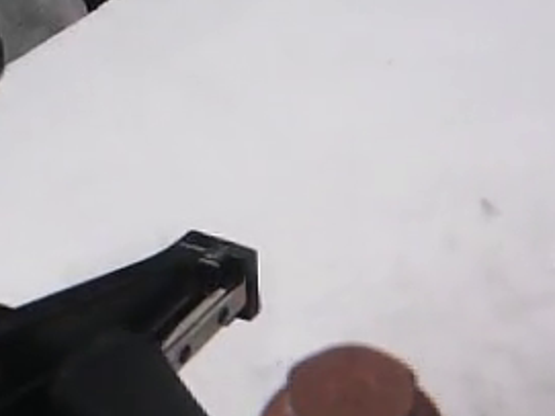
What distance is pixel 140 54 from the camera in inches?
25.92

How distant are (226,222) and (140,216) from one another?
0.05 meters

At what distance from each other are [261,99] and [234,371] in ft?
0.64

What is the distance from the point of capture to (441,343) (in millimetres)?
403

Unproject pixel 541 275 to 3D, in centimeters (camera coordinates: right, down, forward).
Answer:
(11.0, 2.8, 41.0)

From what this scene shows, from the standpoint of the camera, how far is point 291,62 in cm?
59.2

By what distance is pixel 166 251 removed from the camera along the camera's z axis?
232 millimetres

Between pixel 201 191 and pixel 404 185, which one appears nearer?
pixel 404 185

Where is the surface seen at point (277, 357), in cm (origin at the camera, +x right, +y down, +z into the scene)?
(0.0, 6.4, 42.8)

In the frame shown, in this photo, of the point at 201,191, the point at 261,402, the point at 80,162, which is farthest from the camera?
the point at 80,162

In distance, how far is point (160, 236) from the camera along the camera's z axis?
1.696 ft

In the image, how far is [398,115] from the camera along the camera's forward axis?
0.52m

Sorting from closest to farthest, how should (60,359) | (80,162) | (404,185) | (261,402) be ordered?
(60,359), (261,402), (404,185), (80,162)

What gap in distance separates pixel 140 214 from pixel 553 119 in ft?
0.71

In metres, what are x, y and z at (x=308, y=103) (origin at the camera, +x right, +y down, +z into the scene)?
(0.017, -0.058, 0.558)

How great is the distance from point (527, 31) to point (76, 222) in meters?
0.26

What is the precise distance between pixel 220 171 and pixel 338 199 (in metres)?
0.08

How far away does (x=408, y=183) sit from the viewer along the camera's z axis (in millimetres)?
480

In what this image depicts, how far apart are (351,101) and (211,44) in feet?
0.43

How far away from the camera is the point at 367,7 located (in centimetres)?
60.8

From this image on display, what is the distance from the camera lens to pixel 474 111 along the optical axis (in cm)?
50.2

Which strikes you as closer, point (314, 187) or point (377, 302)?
point (377, 302)

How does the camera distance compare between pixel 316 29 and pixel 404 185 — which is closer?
pixel 404 185
